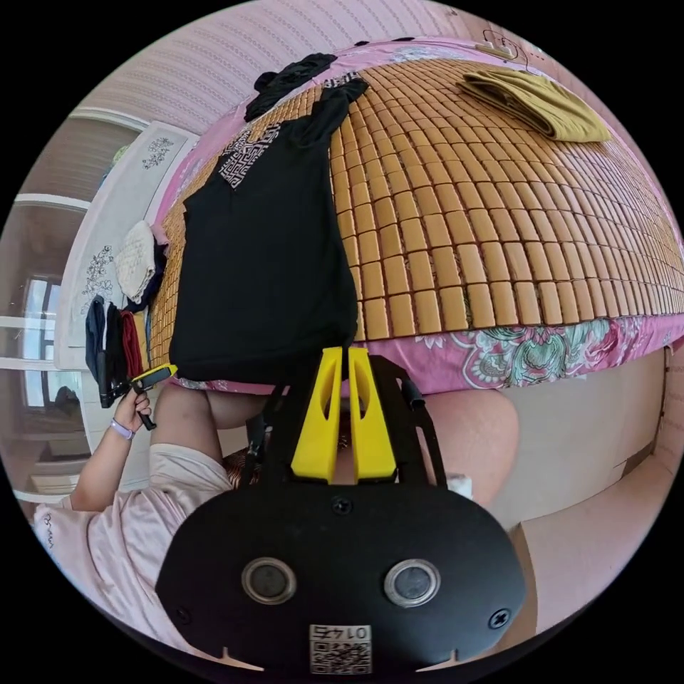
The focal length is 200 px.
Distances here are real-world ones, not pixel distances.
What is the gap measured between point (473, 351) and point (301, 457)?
170mm

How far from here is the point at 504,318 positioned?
138mm

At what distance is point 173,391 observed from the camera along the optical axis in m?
0.458

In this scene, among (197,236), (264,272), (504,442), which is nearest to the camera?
(504,442)

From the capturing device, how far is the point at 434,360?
0.578ft

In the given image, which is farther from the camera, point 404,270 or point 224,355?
point 224,355

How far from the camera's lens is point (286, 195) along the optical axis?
0.834ft

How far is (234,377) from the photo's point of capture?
307mm

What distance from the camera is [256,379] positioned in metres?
0.283

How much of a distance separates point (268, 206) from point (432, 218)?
0.856 feet

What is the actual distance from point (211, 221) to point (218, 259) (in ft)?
0.462

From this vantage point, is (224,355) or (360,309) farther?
(224,355)

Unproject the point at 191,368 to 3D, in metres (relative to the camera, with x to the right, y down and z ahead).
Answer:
(-0.313, 0.040, 0.355)

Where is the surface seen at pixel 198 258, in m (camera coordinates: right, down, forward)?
(-0.329, -0.211, 0.372)

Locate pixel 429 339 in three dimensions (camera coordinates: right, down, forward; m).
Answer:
(0.083, -0.009, 0.172)

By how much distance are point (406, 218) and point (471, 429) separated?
8.43 inches

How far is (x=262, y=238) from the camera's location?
271 millimetres

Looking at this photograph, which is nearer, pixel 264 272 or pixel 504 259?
pixel 504 259

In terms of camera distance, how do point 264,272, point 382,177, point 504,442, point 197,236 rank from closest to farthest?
1. point 504,442
2. point 382,177
3. point 264,272
4. point 197,236

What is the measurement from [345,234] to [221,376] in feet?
1.005

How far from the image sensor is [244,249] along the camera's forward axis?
0.291 meters

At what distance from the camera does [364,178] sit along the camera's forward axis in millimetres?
200

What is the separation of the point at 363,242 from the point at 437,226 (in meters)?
0.081
